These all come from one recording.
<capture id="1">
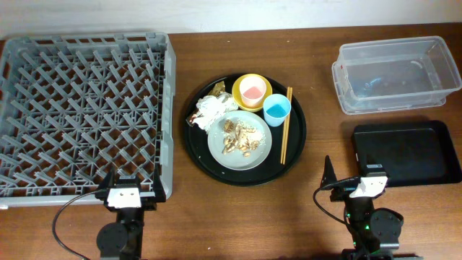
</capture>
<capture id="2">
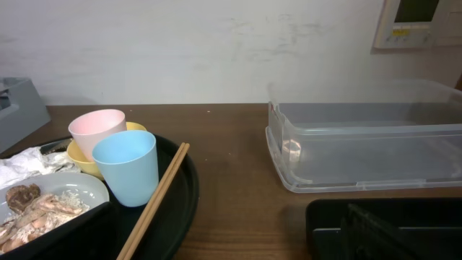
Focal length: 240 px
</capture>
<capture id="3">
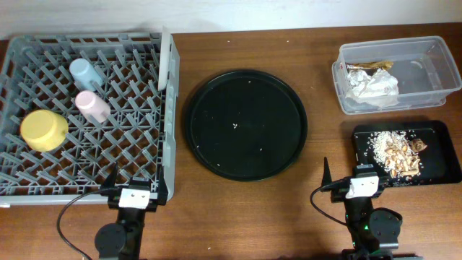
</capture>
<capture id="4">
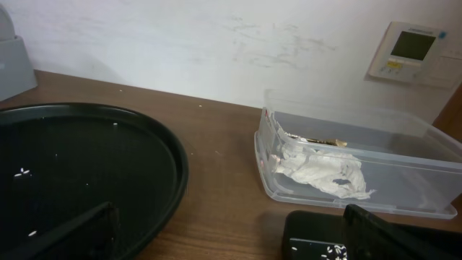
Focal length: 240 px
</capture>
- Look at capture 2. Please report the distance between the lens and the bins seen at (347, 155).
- Around 0.308 m
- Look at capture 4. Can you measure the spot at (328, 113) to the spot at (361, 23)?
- Around 0.223 m
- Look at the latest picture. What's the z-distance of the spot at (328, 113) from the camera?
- Around 0.484 m
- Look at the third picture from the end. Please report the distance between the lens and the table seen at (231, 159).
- Around 0.414 m
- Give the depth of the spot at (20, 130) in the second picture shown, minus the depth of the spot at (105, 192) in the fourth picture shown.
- 0.179 m
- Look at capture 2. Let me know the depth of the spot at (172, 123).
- Around 0.534 m
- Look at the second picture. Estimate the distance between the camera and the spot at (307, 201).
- Around 0.324 m
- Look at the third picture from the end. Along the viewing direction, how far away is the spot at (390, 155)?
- Around 0.308 m
